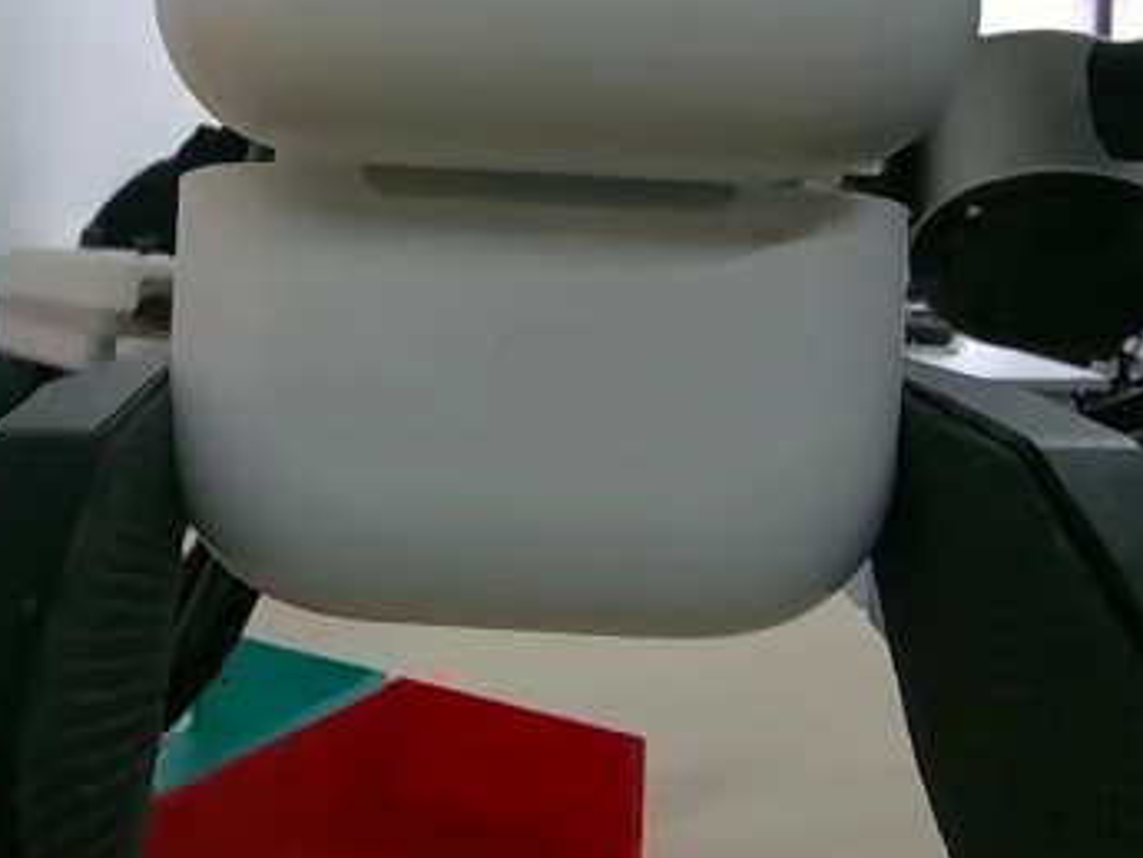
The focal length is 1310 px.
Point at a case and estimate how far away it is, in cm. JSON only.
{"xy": [541, 293], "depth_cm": 8.6}
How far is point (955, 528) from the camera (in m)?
0.084
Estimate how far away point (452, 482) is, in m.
0.086
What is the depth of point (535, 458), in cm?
8.6
